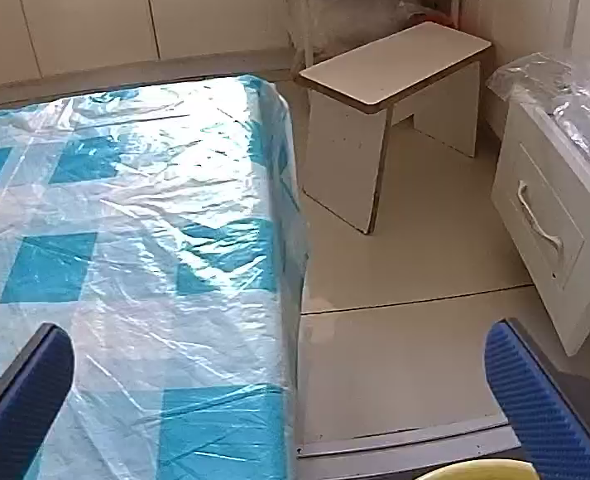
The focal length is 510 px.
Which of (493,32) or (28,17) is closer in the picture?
(493,32)

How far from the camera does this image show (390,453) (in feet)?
2.006

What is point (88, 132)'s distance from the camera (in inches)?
15.26

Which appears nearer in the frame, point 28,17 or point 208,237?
point 208,237

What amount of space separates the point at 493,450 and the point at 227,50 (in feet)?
3.766

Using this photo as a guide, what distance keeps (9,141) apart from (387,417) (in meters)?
0.557

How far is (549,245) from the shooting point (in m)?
0.626

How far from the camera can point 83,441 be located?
0.660ft

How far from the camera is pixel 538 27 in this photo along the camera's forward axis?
28.26 inches

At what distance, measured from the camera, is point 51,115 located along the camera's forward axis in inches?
16.15

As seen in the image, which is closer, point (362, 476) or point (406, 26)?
point (362, 476)

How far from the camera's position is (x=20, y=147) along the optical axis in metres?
0.380

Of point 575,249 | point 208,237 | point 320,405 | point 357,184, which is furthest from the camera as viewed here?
point 357,184

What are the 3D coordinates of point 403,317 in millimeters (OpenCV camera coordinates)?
(166, 121, 767)

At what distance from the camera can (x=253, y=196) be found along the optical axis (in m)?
0.319

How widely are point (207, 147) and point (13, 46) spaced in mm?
1229

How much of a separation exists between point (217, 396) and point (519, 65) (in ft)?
1.954

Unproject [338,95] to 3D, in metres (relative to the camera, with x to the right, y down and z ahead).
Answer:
(0.069, -0.221, 0.764)

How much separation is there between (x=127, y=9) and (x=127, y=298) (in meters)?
1.177

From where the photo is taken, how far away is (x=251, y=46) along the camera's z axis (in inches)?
51.15

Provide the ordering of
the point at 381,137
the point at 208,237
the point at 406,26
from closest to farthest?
the point at 208,237 < the point at 381,137 < the point at 406,26

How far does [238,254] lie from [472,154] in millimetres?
876

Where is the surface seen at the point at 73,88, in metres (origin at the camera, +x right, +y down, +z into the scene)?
(-0.640, -0.426, 1.324)
